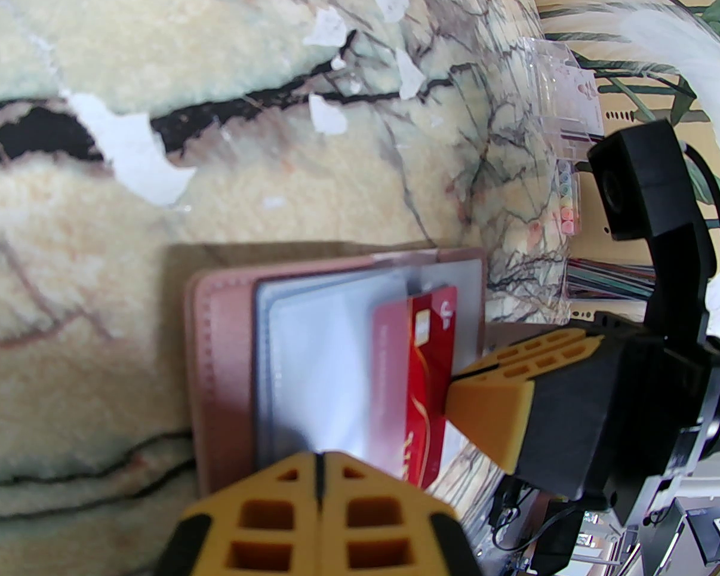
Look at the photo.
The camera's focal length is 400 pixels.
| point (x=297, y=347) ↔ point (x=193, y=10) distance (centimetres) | 8.0 |
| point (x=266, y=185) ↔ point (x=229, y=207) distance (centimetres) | 1.2 |
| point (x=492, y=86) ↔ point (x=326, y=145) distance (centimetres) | 17.6 |
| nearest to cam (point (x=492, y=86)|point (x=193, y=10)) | point (x=193, y=10) |
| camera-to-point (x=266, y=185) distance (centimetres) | 8.9 |
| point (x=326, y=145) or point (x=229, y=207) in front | point (x=229, y=207) |
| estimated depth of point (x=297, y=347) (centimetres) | 8.7 |
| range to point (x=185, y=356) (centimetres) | 7.5 |
